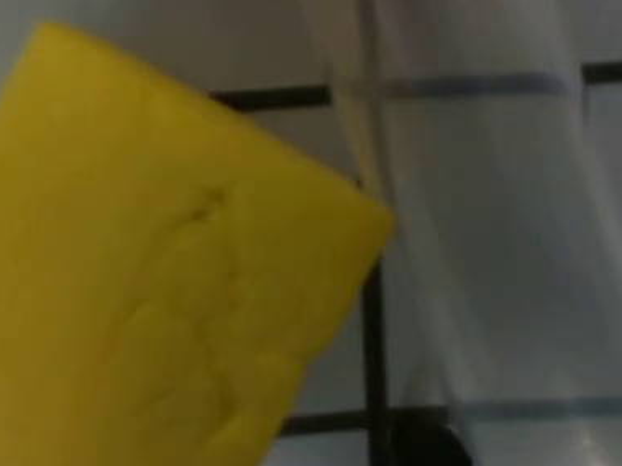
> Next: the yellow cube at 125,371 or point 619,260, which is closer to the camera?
The yellow cube at 125,371
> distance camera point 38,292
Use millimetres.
84mm
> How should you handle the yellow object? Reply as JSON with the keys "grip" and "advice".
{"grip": "gentle", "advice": "Close slowly on opposite sides and avoid squeezing hard, as its surface looks dented and may be soft."}
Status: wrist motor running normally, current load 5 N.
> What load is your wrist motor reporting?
5 N
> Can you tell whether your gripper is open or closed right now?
No, I can't tell from this view, because the gripper's jaws aren't clearly visible.
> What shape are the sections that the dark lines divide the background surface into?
The dark lines divide the surface into rectangular, tile-like sections.
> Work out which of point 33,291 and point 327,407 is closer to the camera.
Point 33,291
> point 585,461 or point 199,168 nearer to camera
Point 199,168
